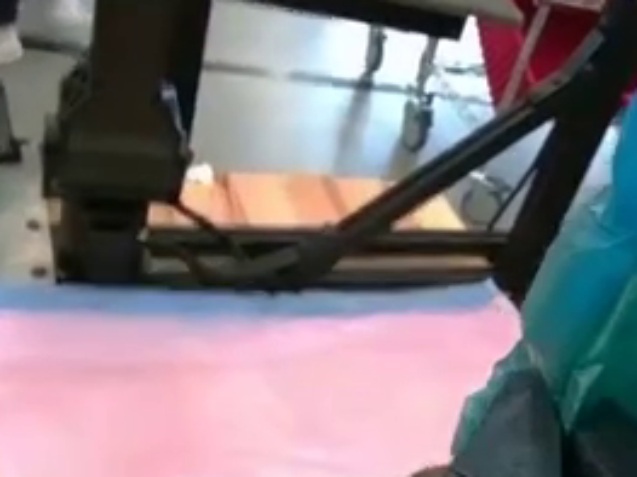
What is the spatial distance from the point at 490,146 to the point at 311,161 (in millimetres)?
1746

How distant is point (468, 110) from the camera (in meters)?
2.726

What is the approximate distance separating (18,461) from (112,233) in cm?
16.4

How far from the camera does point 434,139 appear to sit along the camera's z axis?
2583 millimetres

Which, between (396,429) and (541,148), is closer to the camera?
(396,429)

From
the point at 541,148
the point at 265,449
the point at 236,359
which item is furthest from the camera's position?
the point at 541,148

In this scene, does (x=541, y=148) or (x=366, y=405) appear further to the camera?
(x=541, y=148)

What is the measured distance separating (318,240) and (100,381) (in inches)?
7.91

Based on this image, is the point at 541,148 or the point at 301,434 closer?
the point at 301,434

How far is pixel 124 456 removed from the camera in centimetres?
51.0

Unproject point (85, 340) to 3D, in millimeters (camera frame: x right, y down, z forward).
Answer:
(-149, 68, 562)

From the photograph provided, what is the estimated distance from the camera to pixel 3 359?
529 millimetres

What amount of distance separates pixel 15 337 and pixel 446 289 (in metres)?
0.354

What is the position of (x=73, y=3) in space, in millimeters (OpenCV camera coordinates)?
(-773, -766, 2843)

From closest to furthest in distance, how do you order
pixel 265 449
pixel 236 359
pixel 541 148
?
pixel 265 449 < pixel 236 359 < pixel 541 148

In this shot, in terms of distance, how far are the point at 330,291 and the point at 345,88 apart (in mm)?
2208

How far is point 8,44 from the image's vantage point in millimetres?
2508

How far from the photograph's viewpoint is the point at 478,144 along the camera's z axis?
2.056 ft

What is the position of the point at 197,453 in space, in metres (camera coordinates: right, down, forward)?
(-0.074, 0.138, 0.523)

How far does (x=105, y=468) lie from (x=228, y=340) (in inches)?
5.53

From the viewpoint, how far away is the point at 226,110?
249.1 centimetres

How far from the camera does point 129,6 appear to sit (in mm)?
468

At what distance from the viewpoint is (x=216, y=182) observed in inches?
30.51
